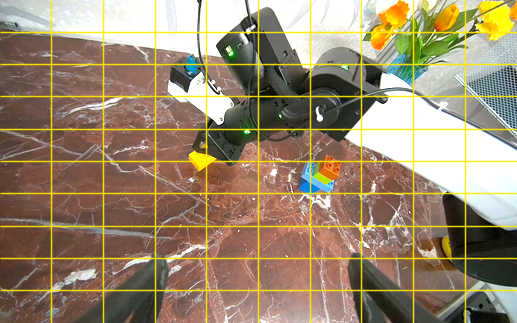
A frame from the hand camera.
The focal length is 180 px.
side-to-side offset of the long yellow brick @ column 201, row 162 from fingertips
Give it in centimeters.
Left 10.6 cm.

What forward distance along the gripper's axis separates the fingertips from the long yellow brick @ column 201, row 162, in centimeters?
24.1 cm.

